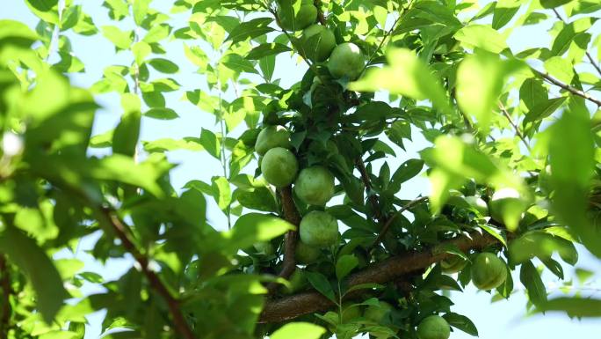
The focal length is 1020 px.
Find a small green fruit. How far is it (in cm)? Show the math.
Position in the image: (279, 166)
Edge pixels: (275, 147), (284, 186)
Span in the image = sqrt((284 - 275)**2 + (186 - 147)**2) = 40 px
True span ~ 5.1 cm
Depth = focal length * true span / span in the image = 1020 * 5.1 / 40 = 130.1 cm
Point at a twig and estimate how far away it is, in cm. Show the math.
Position in the image: (369, 277)
Edge pixels: (258, 321), (490, 235)
Span in the image = sqrt((490 - 258)**2 + (321 - 235)**2) = 247 px
True span ~ 32.2 cm
Depth = focal length * true span / span in the image = 1020 * 32.2 / 247 = 133.0 cm
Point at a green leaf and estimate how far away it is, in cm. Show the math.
Position in the image: (574, 172)
Edge pixels: (570, 101), (593, 253)
Span in the image = sqrt((593 - 570)**2 + (253 - 101)**2) = 154 px
True span ~ 8.4 cm
Depth = focal length * true span / span in the image = 1020 * 8.4 / 154 = 55.6 cm
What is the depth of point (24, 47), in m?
0.713
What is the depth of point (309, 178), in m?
1.292
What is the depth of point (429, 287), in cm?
137.5
